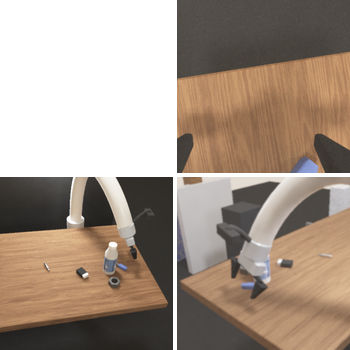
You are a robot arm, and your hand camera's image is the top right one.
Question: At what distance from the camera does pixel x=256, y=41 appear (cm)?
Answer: Depth: 110.0 centimeters.

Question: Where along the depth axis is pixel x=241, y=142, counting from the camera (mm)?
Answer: I'd say 195 millimeters.

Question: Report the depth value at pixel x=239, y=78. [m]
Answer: Approximately 0.196 meters.

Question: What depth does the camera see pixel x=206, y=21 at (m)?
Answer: The camera is 1.048 meters from pixel x=206, y=21.

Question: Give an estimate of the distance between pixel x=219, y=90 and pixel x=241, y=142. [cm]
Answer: Best guess: 5.4 centimeters.

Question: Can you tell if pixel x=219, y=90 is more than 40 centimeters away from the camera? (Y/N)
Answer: N

